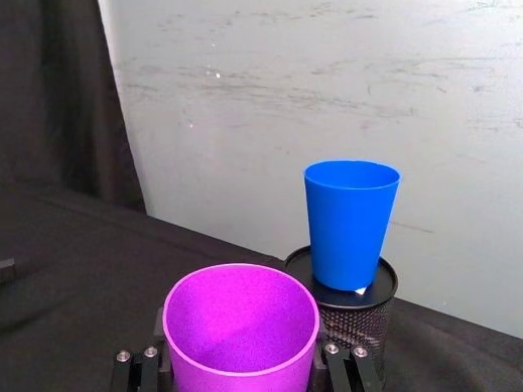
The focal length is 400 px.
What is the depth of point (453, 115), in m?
0.55
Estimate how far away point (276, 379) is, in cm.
11.9
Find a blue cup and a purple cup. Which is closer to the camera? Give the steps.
Blue cup: pixel (349, 192), depth ≈ 24.6 cm
Purple cup: pixel (242, 321), depth ≈ 16.8 cm
Depths: 16.8 < 24.6
Answer: purple cup
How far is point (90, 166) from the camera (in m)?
0.93
